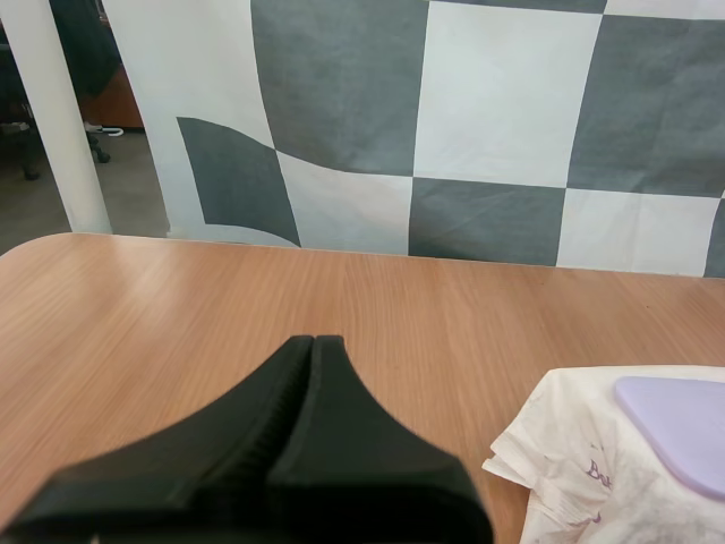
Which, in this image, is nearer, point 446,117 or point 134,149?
point 446,117

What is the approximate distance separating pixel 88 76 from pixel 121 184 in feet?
2.57

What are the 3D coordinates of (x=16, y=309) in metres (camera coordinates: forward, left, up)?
(0.340, 0.276, -0.031)

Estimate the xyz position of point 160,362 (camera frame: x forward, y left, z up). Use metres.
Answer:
(0.304, 0.146, -0.064)

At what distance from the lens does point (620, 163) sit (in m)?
0.43

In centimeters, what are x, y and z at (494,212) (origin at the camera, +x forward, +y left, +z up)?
(44.6, -12.5, 5.9)

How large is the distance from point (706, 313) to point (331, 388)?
436 mm

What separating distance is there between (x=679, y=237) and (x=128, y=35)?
57.4 centimetres

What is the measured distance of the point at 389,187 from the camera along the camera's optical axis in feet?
1.45

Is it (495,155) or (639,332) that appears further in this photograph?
(495,155)

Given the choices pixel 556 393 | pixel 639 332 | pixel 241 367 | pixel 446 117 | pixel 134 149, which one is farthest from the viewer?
pixel 134 149

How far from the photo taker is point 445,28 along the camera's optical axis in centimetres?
39.3

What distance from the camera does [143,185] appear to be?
7.898 feet

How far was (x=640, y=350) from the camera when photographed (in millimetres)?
347

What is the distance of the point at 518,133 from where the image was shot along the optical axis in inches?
16.77

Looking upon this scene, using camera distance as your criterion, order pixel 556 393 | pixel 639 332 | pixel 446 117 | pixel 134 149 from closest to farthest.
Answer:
pixel 556 393
pixel 639 332
pixel 446 117
pixel 134 149

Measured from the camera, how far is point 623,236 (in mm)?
449

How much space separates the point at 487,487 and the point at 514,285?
222mm

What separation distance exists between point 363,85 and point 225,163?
0.540 feet

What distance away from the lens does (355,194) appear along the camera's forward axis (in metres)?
0.45

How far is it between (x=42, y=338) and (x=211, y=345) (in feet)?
0.40

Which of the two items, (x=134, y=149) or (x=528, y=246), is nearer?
(x=528, y=246)

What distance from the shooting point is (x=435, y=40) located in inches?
15.63
